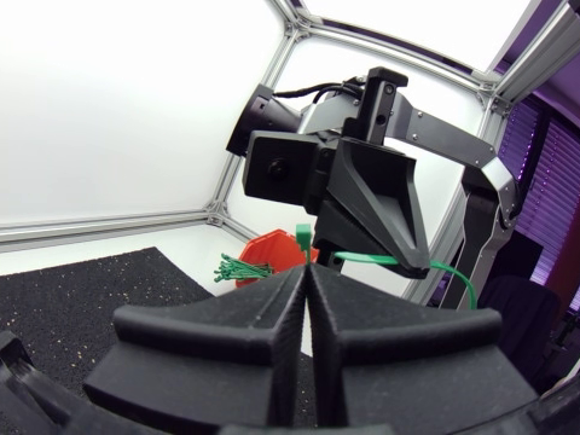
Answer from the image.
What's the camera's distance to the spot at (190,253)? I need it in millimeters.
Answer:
685 millimeters.
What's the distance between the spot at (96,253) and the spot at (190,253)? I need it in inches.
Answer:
10.2 inches.
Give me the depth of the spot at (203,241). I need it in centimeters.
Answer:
78.7 centimeters.
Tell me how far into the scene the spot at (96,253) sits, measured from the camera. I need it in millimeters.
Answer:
474 millimeters.
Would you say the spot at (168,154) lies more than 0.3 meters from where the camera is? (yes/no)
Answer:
Yes.
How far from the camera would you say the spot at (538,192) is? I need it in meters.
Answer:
1.804 meters.
